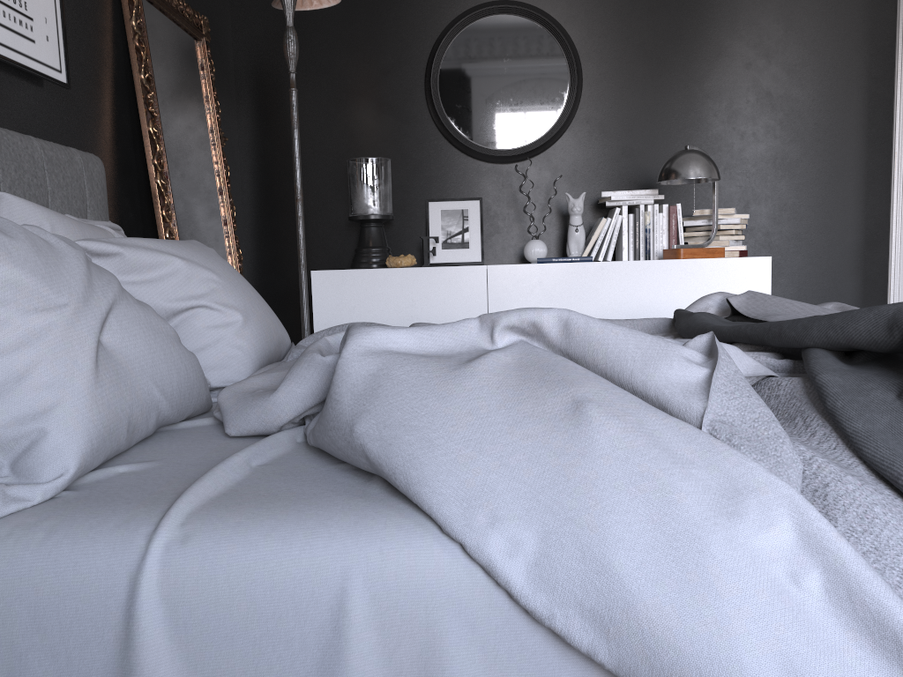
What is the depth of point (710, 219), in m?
4.434
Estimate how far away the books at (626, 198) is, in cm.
442.9
